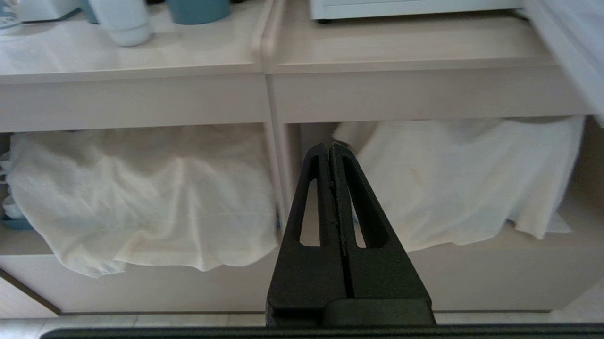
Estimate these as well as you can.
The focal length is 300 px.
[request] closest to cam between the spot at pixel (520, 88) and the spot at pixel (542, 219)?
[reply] spot at pixel (520, 88)
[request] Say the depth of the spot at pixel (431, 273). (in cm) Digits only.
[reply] 84.1
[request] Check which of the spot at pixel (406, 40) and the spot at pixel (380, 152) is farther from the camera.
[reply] spot at pixel (380, 152)
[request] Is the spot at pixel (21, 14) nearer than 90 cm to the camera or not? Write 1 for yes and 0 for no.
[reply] 1
